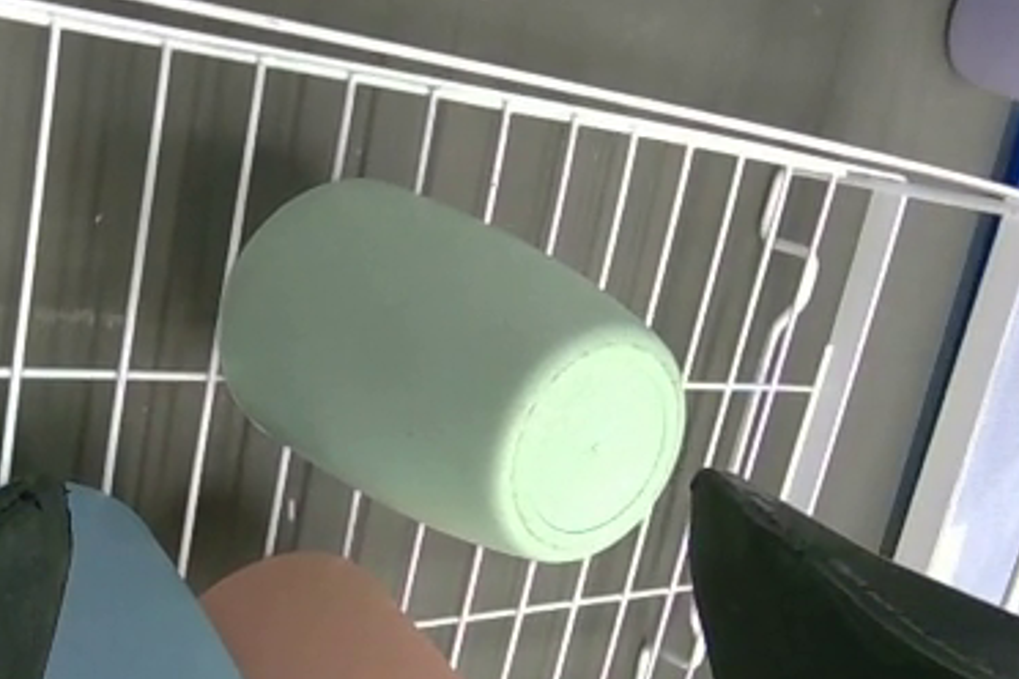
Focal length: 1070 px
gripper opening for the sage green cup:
66 mm
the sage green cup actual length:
119 mm
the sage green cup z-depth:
216 mm
